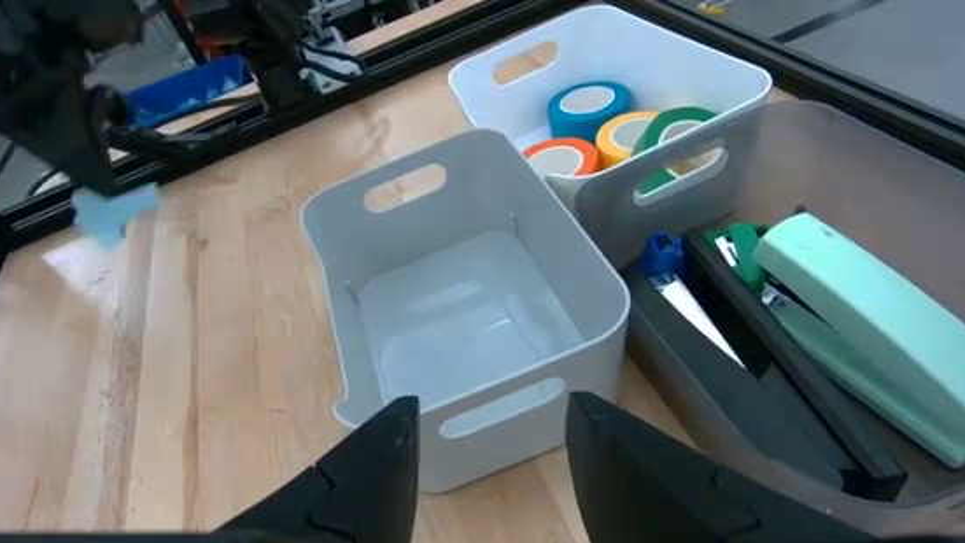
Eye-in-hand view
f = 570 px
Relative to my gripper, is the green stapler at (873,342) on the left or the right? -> Right.
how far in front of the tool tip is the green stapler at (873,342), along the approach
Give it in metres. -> 0.124 metres.
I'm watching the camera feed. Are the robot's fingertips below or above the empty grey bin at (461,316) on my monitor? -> Below.
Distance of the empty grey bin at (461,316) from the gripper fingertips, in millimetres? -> 260 millimetres.
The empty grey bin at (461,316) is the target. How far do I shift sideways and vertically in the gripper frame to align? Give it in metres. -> Right: 0.005 metres; down: 0.071 metres.
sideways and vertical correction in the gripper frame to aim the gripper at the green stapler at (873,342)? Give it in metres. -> Right: 0.174 metres; down: 0.037 metres.
